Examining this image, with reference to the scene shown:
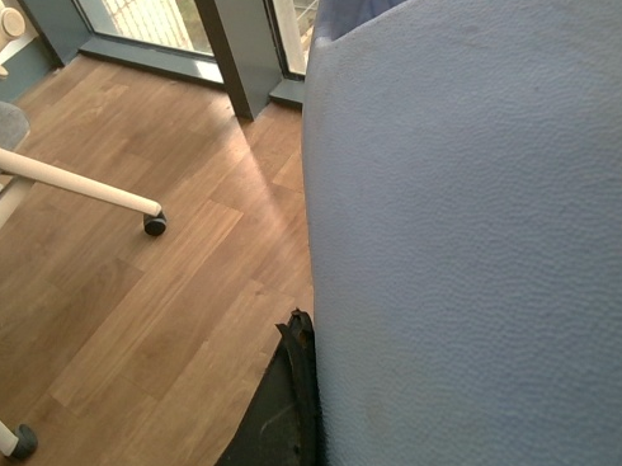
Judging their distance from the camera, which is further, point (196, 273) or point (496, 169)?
point (196, 273)

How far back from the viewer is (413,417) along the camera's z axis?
0.217ft

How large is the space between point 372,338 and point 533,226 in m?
0.025

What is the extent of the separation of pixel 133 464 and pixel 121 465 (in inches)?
0.87

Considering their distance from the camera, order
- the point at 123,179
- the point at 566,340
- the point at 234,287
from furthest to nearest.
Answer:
the point at 123,179, the point at 234,287, the point at 566,340

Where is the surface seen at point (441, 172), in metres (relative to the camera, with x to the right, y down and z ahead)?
(0.017, -0.008, 0.067)

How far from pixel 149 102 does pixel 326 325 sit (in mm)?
1460

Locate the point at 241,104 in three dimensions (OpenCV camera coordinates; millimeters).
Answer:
(-174, -322, 1256)

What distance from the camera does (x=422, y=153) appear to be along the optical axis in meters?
0.069

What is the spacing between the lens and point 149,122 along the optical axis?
1.343 m

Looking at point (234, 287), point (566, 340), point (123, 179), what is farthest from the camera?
point (123, 179)

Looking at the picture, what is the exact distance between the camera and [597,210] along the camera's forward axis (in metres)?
0.065

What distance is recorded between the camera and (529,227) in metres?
0.064

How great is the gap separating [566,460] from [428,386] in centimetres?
1.8

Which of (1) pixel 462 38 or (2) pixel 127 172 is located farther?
(2) pixel 127 172

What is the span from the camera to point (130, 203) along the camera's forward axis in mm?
1001

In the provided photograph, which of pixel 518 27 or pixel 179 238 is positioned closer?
pixel 518 27

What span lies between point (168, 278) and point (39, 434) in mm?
352

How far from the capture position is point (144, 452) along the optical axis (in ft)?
2.611

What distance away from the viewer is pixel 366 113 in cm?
7.5

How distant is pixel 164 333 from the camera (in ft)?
3.023

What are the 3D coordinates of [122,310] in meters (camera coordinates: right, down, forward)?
(-0.369, 0.151, 0.969)
